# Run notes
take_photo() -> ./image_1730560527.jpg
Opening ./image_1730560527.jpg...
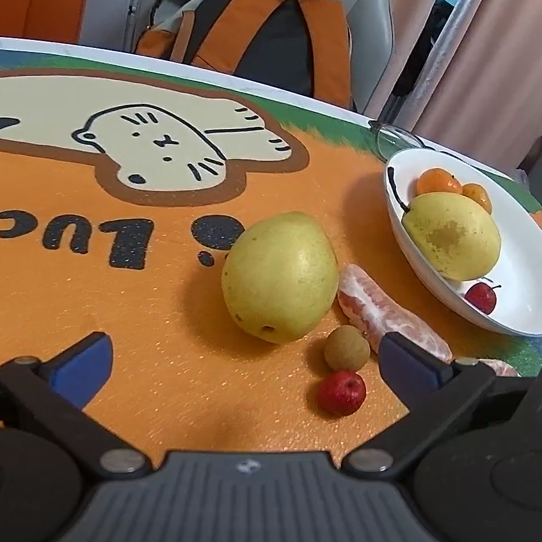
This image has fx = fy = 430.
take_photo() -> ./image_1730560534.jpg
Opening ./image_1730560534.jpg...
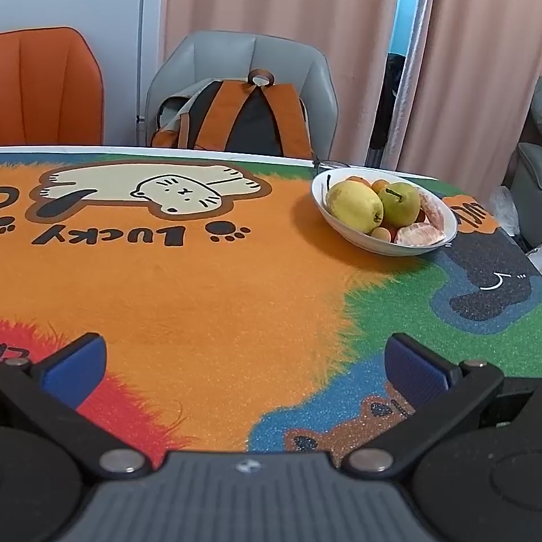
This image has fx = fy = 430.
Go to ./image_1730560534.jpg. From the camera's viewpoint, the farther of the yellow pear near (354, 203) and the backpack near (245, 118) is the backpack.
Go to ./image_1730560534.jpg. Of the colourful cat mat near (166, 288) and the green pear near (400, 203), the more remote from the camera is the green pear.
